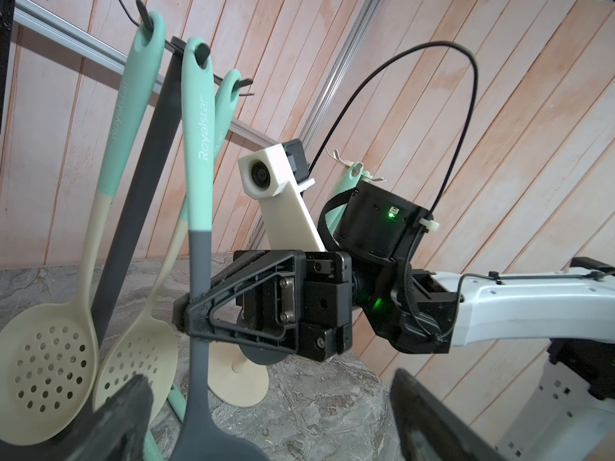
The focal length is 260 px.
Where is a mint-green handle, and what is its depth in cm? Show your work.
Position in the image: (148, 43)
Endpoints: (116, 99), (145, 108)
Size in the image = √((145 − 116)² + (108 − 99)²) = 30 px
True size ≈ 1.8 cm
Distance from the camera = focal length × true size ÷ size in the image = 260 × 1.8 ÷ 30 = 15.6 cm
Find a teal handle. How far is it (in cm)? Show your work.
Position in the image: (197, 87)
Endpoints: (183, 135), (214, 133)
Size in the image = √((214 − 183)² + (135 − 133)²) = 31 px
True size ≈ 1.7 cm
Distance from the camera = focal length × true size ÷ size in the image = 260 × 1.7 ÷ 31 = 14.3 cm
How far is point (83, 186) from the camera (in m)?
0.49
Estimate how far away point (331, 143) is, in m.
0.86
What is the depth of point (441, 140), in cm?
69.6
